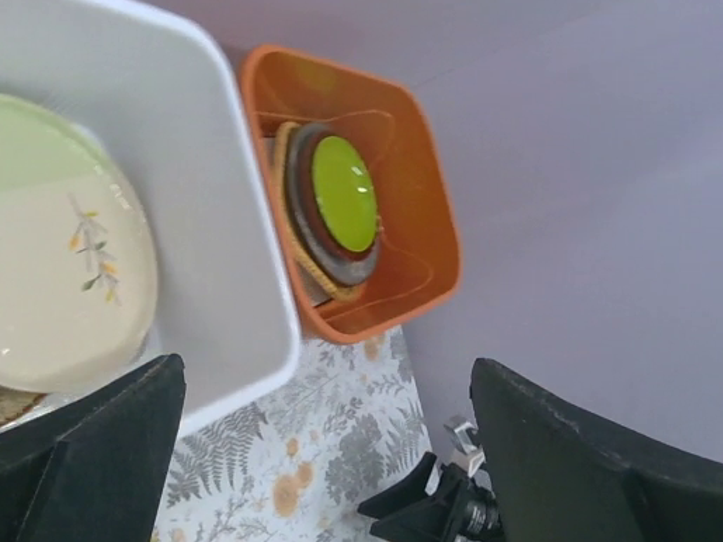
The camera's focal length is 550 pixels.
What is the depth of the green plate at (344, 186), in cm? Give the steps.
Actual span ≈ 14.9 cm
Edge pixels: (328, 136), (361, 250)
Span in the image = √((361 - 328)² + (250 - 136)²) = 119 px
Distance from the camera = focal length × actual span / span in the image = 550 × 14.9 / 119 = 68.9 cm
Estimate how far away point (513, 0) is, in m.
0.681
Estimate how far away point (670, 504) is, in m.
0.062
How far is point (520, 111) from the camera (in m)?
0.813
